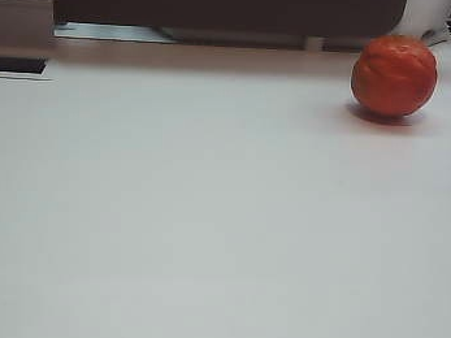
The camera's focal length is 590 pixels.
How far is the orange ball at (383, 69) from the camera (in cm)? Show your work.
Real size ≈ 7.4 cm
Edges: (358, 57), (431, 93)
Size in the image = √((431 − 358)² + (93 − 57)²) = 81 px
Distance from the camera = focal length × real size / size in the image = 590 × 7.4 / 81 = 53.9 cm
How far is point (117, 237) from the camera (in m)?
0.385
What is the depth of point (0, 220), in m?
0.393
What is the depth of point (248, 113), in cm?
57.4
